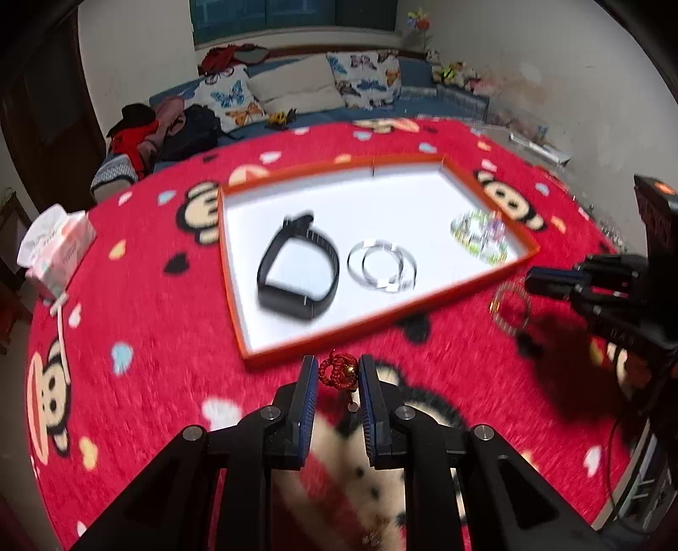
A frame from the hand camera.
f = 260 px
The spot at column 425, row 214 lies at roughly 27.6 cm from the camera.
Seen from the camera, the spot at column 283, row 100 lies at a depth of 129.3 cm.
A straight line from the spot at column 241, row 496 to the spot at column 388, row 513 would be 13.7 cm long.
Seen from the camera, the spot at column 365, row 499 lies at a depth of 12.8 cm.
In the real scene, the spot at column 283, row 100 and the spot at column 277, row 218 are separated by 158.1 cm, point to point.
